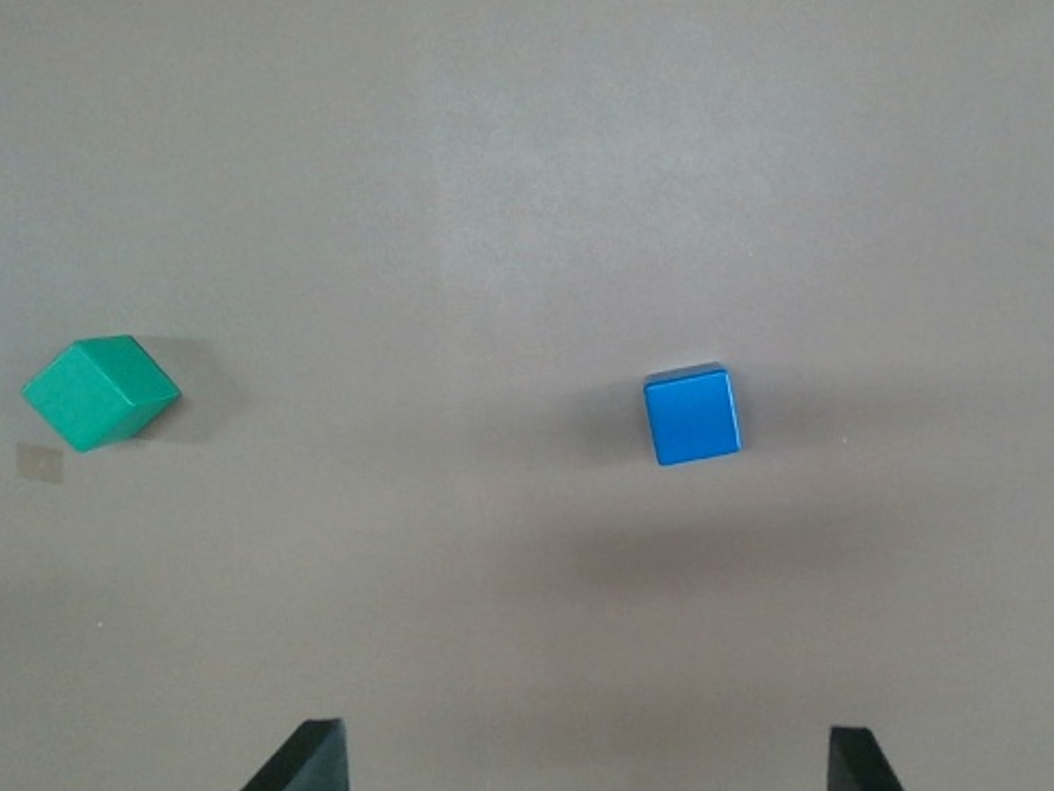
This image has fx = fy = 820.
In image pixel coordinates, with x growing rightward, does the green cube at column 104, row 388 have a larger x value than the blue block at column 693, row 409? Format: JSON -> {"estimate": "no"}
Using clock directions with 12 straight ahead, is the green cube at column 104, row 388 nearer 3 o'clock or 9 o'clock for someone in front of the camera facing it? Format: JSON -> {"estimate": "3 o'clock"}
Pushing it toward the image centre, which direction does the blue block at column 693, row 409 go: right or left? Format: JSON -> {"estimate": "left"}
